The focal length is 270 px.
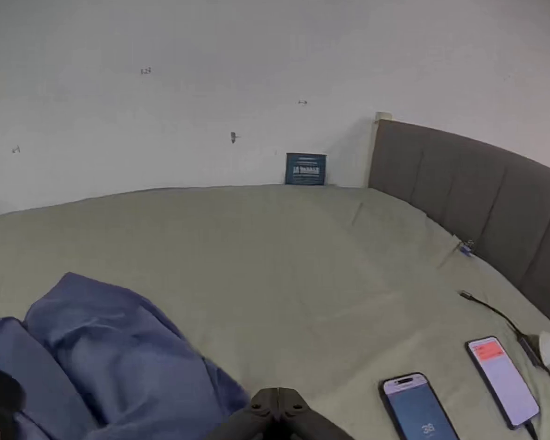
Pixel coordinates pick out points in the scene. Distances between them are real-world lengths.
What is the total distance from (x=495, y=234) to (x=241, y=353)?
0.625 m

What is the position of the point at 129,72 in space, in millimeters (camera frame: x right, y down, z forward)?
(-538, -586, 831)

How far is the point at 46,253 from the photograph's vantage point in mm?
495

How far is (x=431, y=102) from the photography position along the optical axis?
3.710ft

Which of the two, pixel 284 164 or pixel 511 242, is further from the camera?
pixel 284 164

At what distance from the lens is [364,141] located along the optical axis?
1.144m

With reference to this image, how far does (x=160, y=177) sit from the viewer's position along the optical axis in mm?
1016

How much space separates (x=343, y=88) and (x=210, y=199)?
0.729m

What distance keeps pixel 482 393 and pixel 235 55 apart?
1180 mm

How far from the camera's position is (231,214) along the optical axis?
726 millimetres

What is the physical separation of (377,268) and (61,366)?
21.29 inches

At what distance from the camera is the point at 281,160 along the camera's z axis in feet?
3.644

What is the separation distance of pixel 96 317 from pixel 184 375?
0.537 feet

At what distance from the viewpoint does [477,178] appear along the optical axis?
1.831 ft

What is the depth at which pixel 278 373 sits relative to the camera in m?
0.278

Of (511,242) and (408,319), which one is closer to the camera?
(408,319)

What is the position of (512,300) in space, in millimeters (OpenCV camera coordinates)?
(497, 137, 387)

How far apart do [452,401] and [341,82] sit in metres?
1.142

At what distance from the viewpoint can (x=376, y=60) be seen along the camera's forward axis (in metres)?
1.012

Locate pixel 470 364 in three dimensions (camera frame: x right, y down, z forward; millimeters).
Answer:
(295, 199, 281)

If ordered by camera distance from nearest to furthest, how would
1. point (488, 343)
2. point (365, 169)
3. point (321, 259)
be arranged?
point (488, 343), point (321, 259), point (365, 169)

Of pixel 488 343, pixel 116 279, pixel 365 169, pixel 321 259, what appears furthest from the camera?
pixel 365 169

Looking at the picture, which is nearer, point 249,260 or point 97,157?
point 249,260
